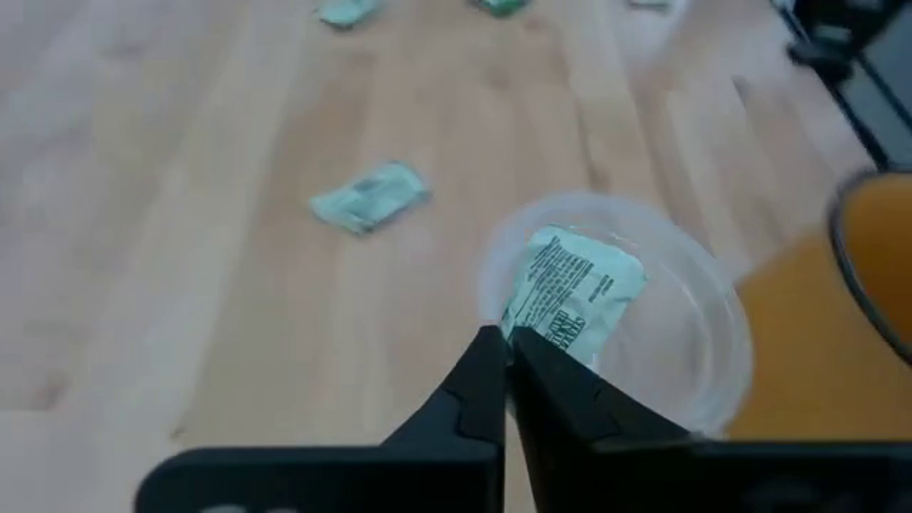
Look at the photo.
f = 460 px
At what distance from the camera does the green-and-white packet @ (362, 204) appear, in meters? Reply in plain English. It's 0.243 m away.
Give me the longest visible dimension of the green-and-white packet @ (362, 204). (in meters) Reply in plain English. around 0.056 m
